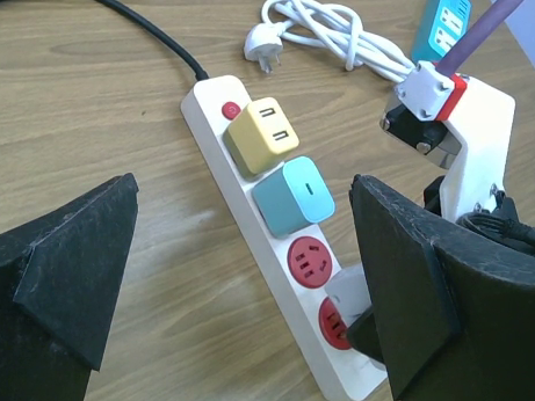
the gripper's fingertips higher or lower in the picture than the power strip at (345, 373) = Higher
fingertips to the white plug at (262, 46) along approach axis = 230 mm
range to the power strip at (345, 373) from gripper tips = 214 mm
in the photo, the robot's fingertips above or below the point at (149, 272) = Above
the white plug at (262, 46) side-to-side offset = Right by 7 mm
